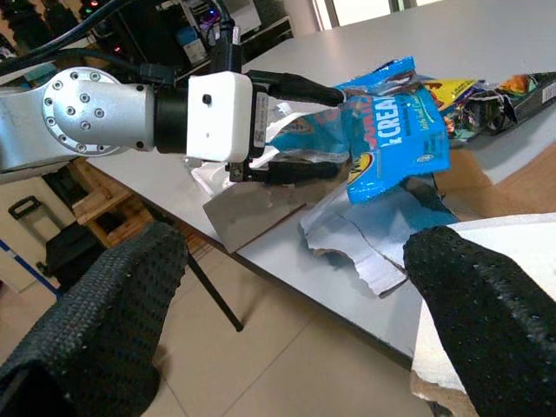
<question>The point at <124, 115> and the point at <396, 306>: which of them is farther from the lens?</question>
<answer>point at <124, 115></answer>
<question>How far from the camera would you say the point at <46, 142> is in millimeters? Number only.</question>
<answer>227</answer>
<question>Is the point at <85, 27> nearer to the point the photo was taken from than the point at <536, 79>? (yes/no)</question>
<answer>yes</answer>
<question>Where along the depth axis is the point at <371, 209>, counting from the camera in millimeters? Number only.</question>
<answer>250</answer>
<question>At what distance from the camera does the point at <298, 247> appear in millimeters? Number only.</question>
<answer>267</answer>
